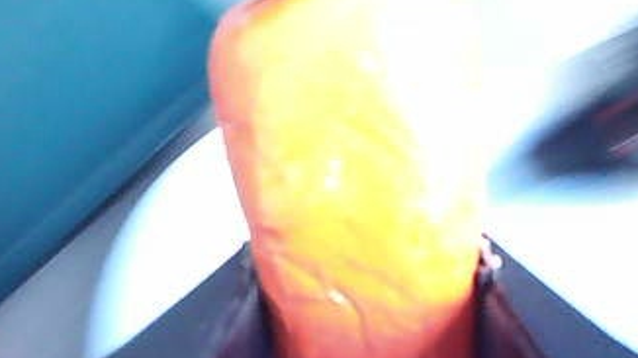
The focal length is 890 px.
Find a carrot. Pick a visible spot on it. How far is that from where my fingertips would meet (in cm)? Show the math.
Where the fingertips would meet: pixel (378, 297), depth ≈ 12.3 cm
Carrot: pixel (347, 200), depth ≈ 10.9 cm
Forward = object depth - fingertip depth = 10.9 - 12.3 = -1.4 cm
Right of the fingertips ≈ -0.4 cm
Down from the fingertips ≈ -1.5 cm
Distance = √(forward² + right² + down²) = √((-1.4)² + (-0.4)² + (-1.5)²) = 2.1 cm
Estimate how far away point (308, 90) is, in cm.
10.8
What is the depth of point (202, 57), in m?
0.423
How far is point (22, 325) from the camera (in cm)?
32.1
